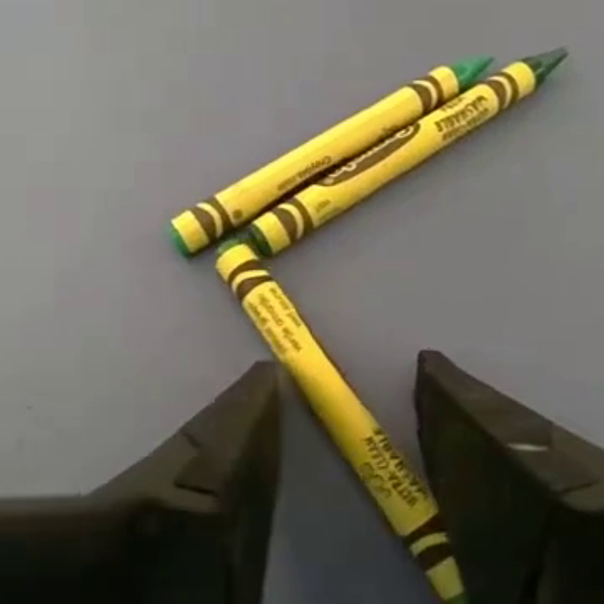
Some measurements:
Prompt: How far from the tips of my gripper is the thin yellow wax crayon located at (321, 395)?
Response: 0.3 in

